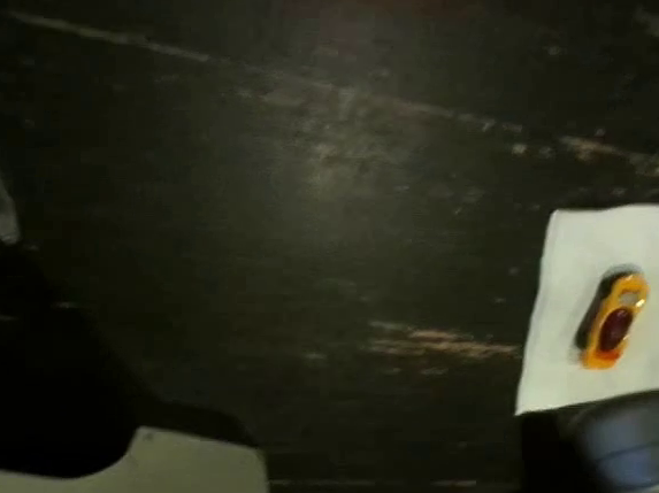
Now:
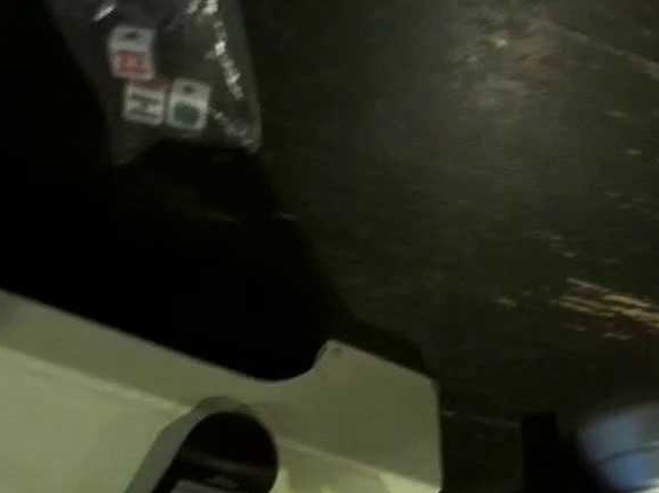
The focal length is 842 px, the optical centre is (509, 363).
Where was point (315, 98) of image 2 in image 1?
[66, 178]
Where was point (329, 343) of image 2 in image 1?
[140, 430]
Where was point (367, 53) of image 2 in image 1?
[110, 126]
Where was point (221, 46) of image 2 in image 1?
out of view
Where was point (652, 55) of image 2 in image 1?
[396, 93]
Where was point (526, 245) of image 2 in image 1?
[321, 295]
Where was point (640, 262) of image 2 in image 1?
[438, 294]
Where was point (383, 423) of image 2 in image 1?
out of view
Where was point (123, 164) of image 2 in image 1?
out of view
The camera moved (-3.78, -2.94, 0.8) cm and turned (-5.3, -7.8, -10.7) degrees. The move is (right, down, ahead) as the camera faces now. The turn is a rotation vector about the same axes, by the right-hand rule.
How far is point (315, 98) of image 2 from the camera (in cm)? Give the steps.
In image 1: (66, 178)
Lens distortion: small
Corrected for the turn = (66, 178) rotated by (5.3, 7.8, 10.7) degrees = (240, 41)
Shift in x = 240 − 315 = -75 px
Pixels from centre = 240 − 509 = -269 px
Depth = (focal length × move right − pixels from centre × move ahead) ÷ shift = (842 × (-3.78) − (-269) × 0.8) ÷ (-75) = (-3182.76 − (-215.2)) ÷ (-75) = -2967.56 ÷ (-75) = 39.6 cm
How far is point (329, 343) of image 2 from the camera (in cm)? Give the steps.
In image 1: (140, 430)
Lens distortion: small
Corrected for the turn = (140, 430) rotated by (5.3, 7.8, 10.7) degrees = (270, 295)
Shift in x = 270 − 329 = -59 px
Pixels from centre = 270 − 509 = -239 px
Depth = (focal length × move right − pixels from centre × move ahead) ÷ shift = (842 × (-3.78) − (-239) × 0.8) ÷ (-59) = (-3182.76 − (-191.2)) ÷ (-59) = -2991.56 ÷ (-59) = 50.7 cm
